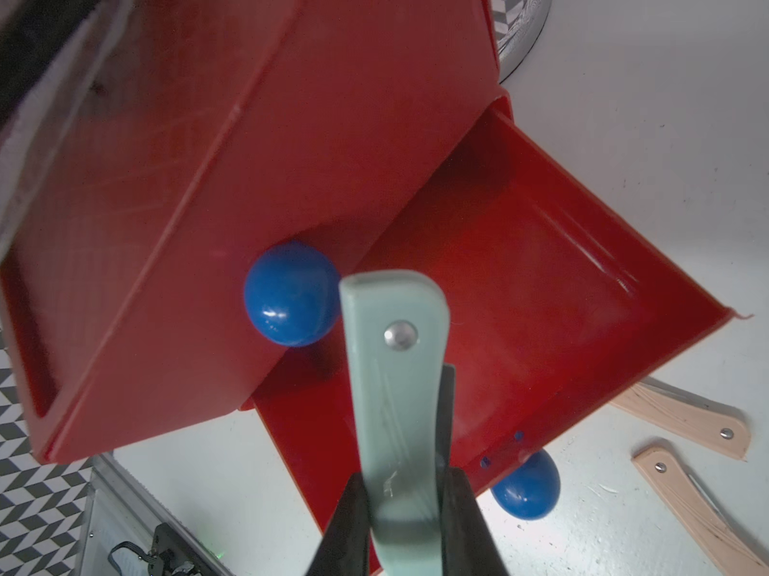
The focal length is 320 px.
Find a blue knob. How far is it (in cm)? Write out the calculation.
Location: (291, 284)
Edges: (291, 241), (291, 346)
Size in pixels = 346 - 241 = 105 px
True size: about 3.1 cm
Depth = focal length * true size / size in pixels = 320 * 3.1 / 105 = 9.4 cm
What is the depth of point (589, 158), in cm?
23.7
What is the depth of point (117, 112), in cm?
9.8
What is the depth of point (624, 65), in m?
0.234
